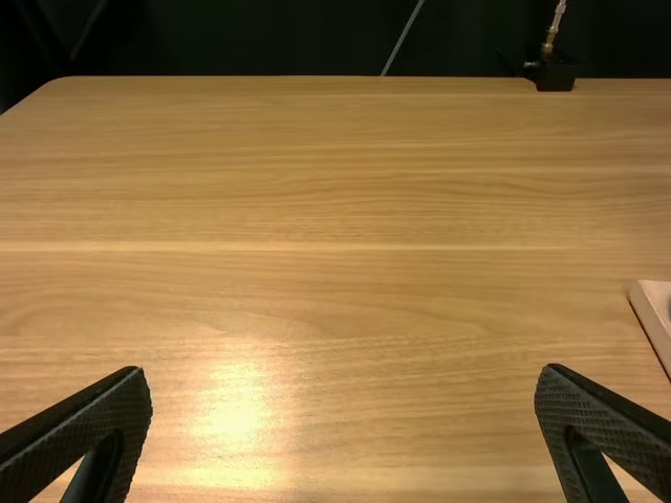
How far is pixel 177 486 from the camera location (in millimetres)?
190

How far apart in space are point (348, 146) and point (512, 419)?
0.989 feet

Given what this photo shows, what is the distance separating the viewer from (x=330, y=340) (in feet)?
0.82

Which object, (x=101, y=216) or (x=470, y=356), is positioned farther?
(x=101, y=216)

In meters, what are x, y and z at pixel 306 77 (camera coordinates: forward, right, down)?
(0.569, -0.045, -0.240)

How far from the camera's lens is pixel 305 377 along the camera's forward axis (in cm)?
23.2

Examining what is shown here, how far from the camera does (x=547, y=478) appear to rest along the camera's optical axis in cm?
19.3

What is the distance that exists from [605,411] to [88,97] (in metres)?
0.62

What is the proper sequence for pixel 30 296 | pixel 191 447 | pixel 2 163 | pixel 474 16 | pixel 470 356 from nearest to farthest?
1. pixel 191 447
2. pixel 470 356
3. pixel 30 296
4. pixel 2 163
5. pixel 474 16

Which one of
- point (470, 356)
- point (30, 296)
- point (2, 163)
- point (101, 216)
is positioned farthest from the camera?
point (2, 163)

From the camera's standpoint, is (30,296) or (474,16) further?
(474,16)

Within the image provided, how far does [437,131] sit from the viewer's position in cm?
45.1

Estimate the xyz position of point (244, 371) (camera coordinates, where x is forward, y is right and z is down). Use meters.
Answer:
(0.235, -0.054, 0.070)

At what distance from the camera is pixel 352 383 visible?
9.05 inches

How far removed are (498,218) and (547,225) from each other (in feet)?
0.13

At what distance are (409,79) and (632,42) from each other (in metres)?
0.33

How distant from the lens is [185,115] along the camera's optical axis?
0.48m

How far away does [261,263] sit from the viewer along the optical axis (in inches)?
11.81

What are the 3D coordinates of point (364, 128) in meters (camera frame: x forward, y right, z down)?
(0.457, 0.028, -0.135)

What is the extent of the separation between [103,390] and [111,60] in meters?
0.69

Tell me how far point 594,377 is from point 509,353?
4.7 centimetres

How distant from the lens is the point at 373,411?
21.8 cm

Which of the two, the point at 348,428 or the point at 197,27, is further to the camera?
the point at 197,27
